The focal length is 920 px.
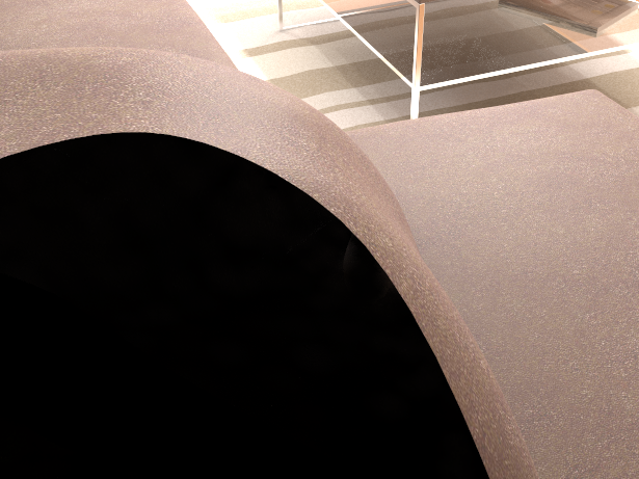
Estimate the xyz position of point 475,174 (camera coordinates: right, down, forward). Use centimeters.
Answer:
(25, -11, 150)

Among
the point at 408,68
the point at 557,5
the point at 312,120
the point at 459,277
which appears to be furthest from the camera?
the point at 557,5

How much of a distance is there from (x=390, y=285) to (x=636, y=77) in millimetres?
2092

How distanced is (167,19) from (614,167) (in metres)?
1.08

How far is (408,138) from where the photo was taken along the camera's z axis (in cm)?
164

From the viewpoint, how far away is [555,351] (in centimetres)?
116

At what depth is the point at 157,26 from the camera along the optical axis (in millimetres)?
2057

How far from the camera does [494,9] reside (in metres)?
2.86

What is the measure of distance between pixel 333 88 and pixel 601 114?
140 centimetres

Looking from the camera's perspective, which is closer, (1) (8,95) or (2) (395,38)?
(1) (8,95)

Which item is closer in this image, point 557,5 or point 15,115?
point 15,115

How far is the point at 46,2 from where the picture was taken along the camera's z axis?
7.18 feet

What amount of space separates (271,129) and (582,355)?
0.48 metres

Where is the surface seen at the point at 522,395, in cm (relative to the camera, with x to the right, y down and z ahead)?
(24, 18, 110)

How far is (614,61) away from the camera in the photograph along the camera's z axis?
124 inches

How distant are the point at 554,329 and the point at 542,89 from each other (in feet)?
6.40

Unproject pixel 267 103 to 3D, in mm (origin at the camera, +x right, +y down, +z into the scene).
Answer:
(-60, -157, 1062)

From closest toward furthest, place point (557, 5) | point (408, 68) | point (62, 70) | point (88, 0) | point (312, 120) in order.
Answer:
point (62, 70)
point (312, 120)
point (88, 0)
point (408, 68)
point (557, 5)

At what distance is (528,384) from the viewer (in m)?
1.11

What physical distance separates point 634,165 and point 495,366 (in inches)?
22.6

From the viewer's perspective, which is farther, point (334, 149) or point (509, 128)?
point (509, 128)

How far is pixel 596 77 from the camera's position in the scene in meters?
3.06

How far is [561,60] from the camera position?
8.46 feet
